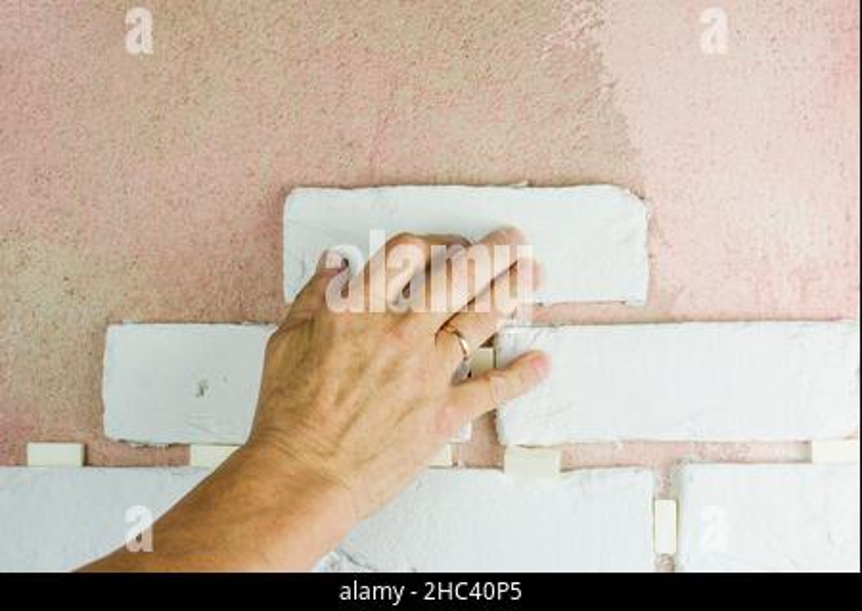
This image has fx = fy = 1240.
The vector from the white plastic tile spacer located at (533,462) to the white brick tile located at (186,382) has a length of 19.2 cm.
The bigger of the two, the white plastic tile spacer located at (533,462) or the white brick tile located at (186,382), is the white brick tile.
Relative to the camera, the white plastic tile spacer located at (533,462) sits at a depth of 66.5 cm.
